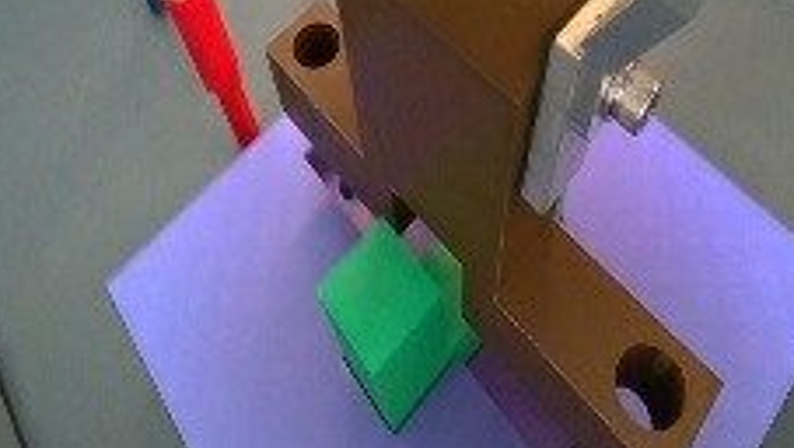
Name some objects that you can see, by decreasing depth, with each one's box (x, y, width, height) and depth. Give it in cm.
- green block: [423, 245, 60, 115]; 23.0 cm
- green block: [318, 224, 133, 206]; 17.9 cm

